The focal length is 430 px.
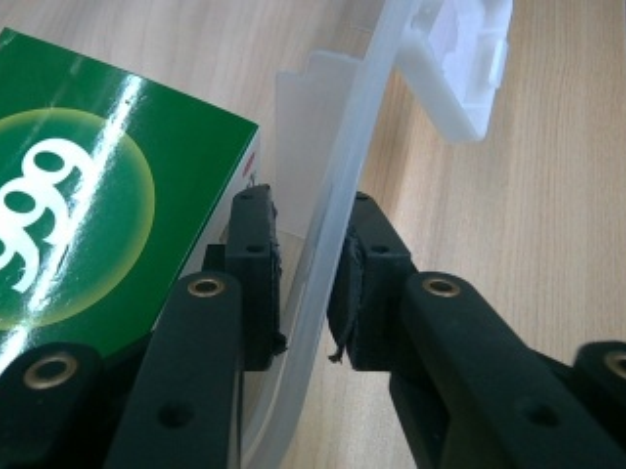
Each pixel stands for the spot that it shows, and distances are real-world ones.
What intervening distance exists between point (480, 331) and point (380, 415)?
109 mm

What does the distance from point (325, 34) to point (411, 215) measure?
0.109m

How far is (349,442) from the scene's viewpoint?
15.6 cm

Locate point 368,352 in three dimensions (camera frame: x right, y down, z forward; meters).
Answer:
(0.011, 0.024, 0.087)

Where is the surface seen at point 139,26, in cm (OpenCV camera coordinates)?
(-9.0, -10.9, 21.3)

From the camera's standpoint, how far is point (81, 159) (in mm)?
101

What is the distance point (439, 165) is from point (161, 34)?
154 mm

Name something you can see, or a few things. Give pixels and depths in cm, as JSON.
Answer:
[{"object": "latch", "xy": [462, 59], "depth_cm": 15.1}, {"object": "green carton", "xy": [24, 225], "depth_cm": 9.4}]

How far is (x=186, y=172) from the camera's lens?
0.103 meters

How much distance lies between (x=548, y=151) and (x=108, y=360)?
0.704 ft

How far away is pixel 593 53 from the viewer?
0.778ft

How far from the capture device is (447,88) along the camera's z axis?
0.471ft

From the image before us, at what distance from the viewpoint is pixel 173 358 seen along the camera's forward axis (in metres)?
0.057

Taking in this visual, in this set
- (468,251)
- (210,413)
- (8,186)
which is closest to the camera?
(210,413)

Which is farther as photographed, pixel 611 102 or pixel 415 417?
pixel 611 102

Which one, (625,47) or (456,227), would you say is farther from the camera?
(625,47)

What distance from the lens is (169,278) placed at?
0.094m

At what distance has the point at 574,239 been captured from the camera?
197 mm
